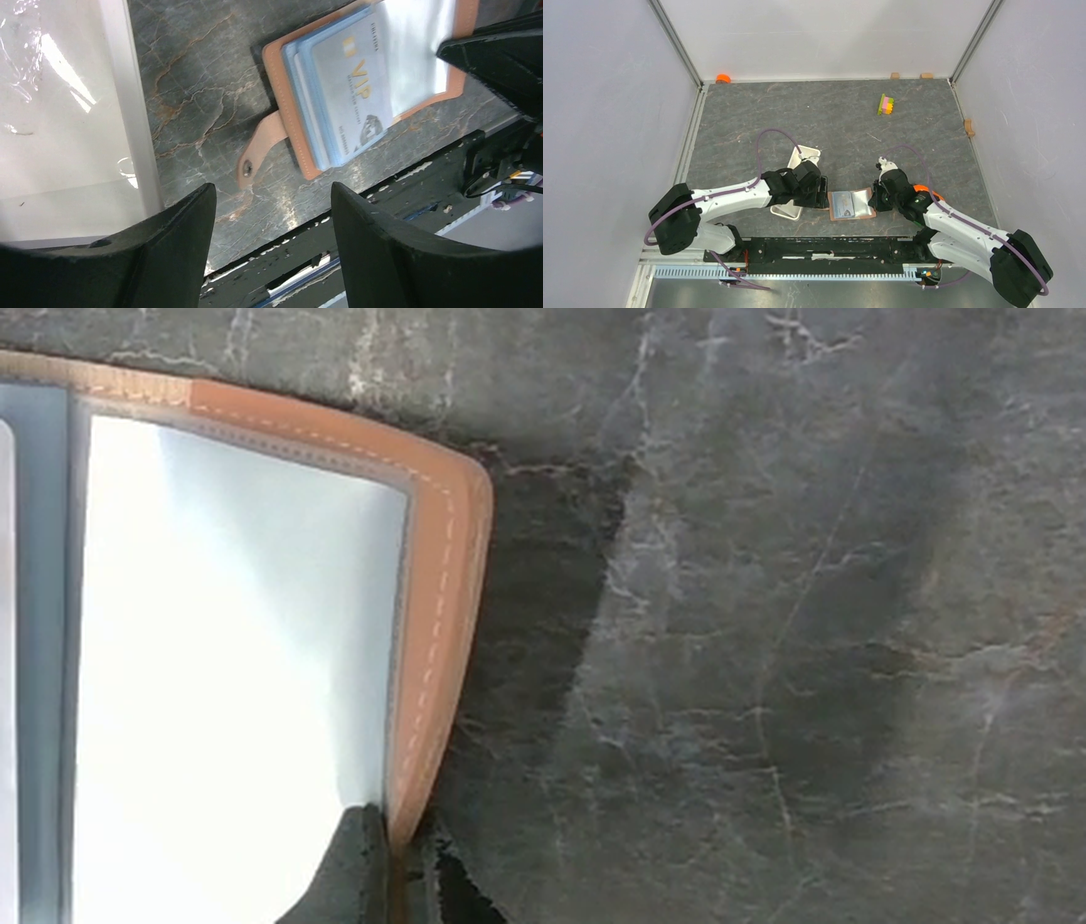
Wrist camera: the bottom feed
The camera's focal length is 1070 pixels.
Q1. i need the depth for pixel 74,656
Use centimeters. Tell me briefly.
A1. From the lens, pixel 74,656 is about 15.8 cm away.

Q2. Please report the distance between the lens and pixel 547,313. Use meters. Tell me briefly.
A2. In camera coordinates, pixel 547,313 has a depth of 0.139 m.

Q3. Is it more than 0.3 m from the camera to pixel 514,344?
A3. no

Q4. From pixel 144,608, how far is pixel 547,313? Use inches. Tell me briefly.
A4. distance from pixel 144,608 to pixel 547,313 is roughly 2.8 in

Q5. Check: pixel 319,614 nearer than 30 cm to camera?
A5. yes

